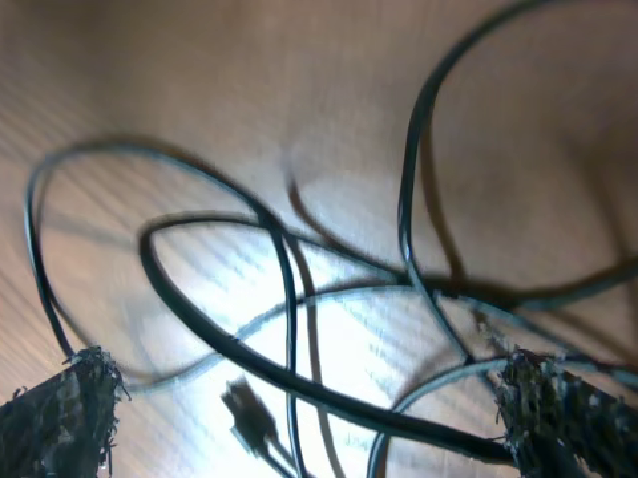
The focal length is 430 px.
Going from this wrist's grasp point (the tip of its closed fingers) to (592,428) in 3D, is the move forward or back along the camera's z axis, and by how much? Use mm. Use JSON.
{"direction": "back", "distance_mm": 26}

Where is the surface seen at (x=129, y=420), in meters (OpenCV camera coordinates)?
(-0.110, 0.106, 0.244)

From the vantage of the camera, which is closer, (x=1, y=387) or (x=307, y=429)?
(x=307, y=429)

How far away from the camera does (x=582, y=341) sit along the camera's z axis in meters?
0.167

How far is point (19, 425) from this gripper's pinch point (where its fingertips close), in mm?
52

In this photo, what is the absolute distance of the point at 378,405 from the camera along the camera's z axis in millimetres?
195

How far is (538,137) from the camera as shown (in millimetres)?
163

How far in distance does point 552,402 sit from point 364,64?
0.145 metres

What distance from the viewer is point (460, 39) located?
0.548 ft

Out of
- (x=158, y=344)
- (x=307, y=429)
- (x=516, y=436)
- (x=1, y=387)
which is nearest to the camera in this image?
(x=516, y=436)

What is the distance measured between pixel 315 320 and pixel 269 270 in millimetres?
32

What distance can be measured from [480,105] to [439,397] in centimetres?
12.1

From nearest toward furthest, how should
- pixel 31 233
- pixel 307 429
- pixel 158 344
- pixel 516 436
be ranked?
1. pixel 516 436
2. pixel 307 429
3. pixel 158 344
4. pixel 31 233

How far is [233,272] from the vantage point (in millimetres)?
210

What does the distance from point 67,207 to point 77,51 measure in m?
0.086

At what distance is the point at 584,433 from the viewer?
6.9 centimetres

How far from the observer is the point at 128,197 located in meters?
0.225

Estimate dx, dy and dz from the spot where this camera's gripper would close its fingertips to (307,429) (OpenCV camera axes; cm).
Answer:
(0.0, 5.8, 11.3)

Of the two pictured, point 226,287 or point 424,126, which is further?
point 226,287

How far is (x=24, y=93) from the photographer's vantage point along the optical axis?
240mm

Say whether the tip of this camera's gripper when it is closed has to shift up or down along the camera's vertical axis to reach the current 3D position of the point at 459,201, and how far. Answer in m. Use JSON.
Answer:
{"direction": "up", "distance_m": 0.049}

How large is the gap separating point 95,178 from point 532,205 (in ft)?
0.706

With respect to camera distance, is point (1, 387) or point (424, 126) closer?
point (424, 126)

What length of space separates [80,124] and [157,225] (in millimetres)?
73

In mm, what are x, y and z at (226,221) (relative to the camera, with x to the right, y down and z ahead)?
(-45, -9, 208)

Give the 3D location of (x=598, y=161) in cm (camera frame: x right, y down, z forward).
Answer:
(10.0, -2.8, 15.8)

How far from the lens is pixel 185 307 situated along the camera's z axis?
22.2cm
